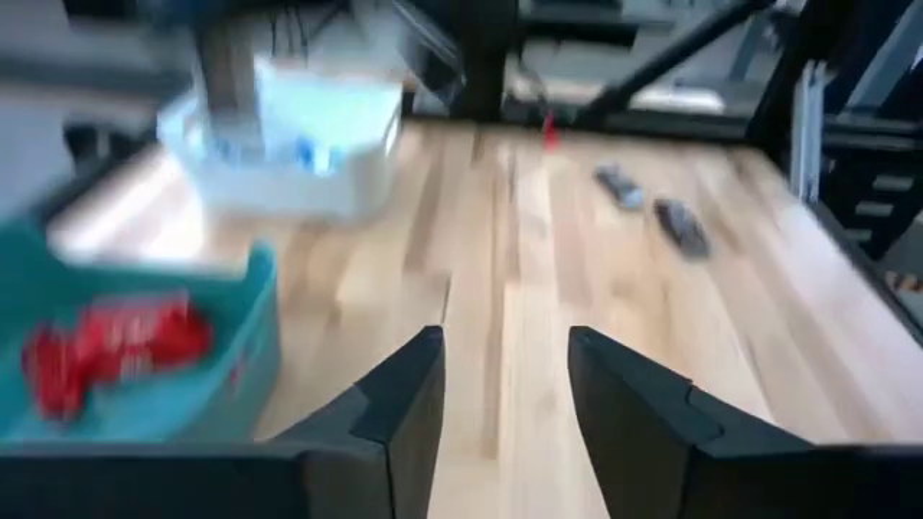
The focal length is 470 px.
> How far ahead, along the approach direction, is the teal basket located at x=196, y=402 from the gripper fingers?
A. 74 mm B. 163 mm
A. 74 mm
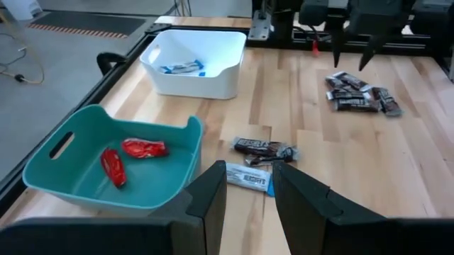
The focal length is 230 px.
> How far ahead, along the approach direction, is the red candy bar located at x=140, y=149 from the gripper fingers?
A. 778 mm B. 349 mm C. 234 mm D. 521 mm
C. 234 mm
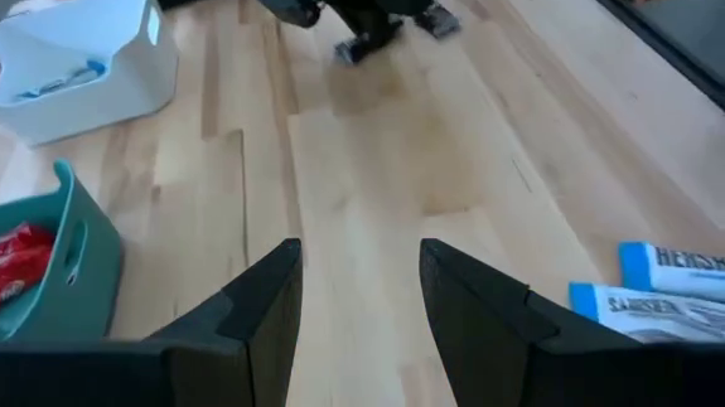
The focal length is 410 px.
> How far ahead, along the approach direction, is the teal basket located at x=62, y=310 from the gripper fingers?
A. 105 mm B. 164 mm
A. 105 mm
